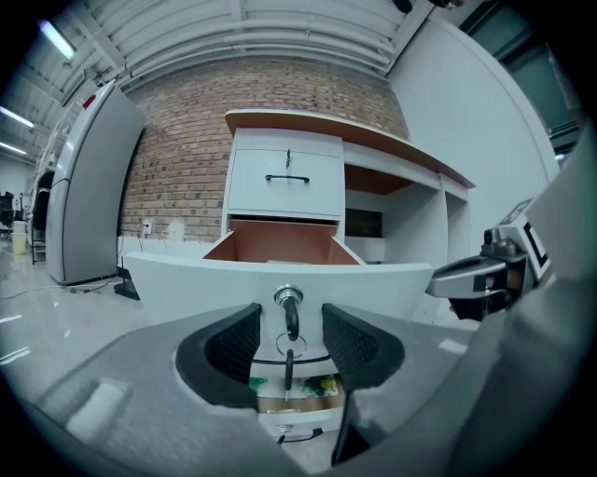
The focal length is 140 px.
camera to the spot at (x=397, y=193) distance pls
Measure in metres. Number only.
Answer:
0.716
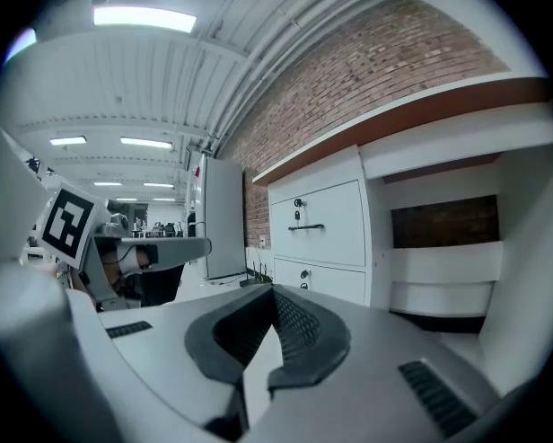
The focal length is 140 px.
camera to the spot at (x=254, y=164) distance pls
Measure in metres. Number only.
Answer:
1.655
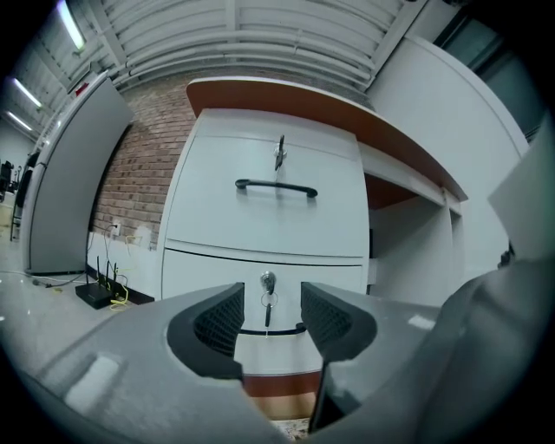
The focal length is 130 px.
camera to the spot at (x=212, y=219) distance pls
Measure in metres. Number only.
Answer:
0.165
